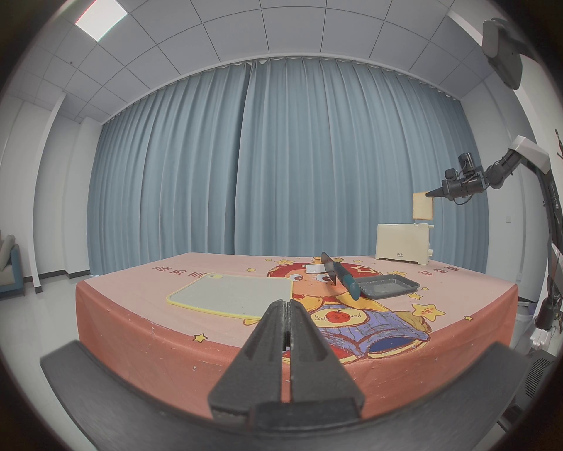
[request] Depth reading at the point at (176, 303)? (in meters) Use a full sentence.
[reply] The distance between the lens and the point at (176, 303) is 0.237 metres.
[request] I'd like the distance from the camera to the point at (237, 252). (in meters) Use a full sentence.
[reply] Relative to the camera, the point at (237, 252) sits at a depth of 1.188 metres.
[request] Could you tell me how far apart the point at (237, 252) and the point at (236, 249) really are? (in meters) Use a full sentence.
[reply] A straight line from the point at (237, 252) to the point at (236, 249) would be 0.027 metres long.
[request] What's the depth to the point at (259, 172)? (in meters) Use a full sentence.
[reply] The point at (259, 172) is at a depth of 1.212 metres.
